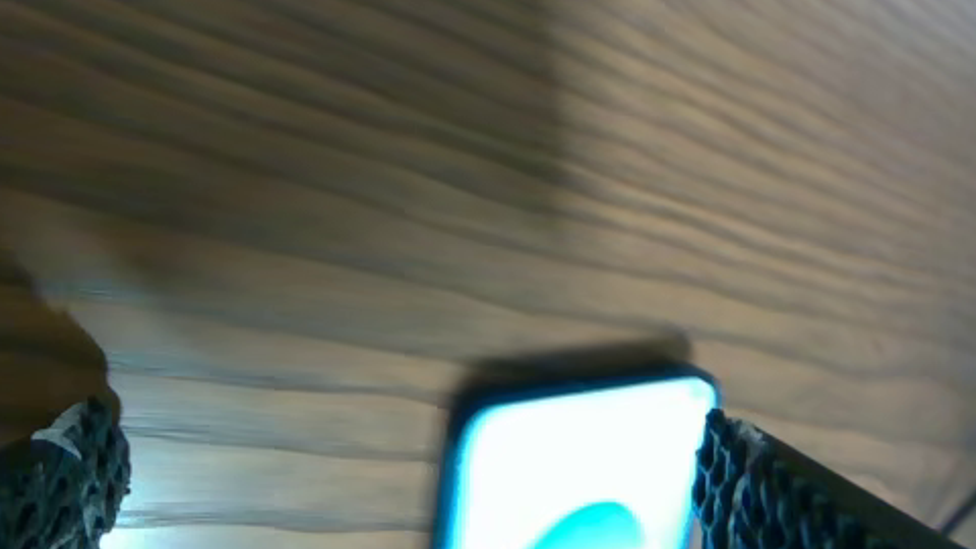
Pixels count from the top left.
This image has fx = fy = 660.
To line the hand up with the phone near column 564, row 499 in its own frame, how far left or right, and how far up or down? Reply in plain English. To center the phone near column 564, row 499 on the tool axis, the gripper moves 3.3 cm right and 4.2 cm down.
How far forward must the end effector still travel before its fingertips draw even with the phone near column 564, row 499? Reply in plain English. Depth-wise, along the approach, the phone near column 564, row 499 lies in front of the fingers by 2.9 cm.
